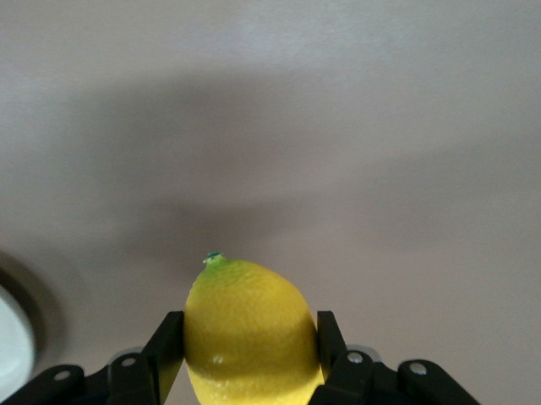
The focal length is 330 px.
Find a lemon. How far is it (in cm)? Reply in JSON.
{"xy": [250, 342], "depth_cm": 12.5}
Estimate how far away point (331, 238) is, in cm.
31.6
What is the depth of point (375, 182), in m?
0.296
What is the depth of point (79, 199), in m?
0.292
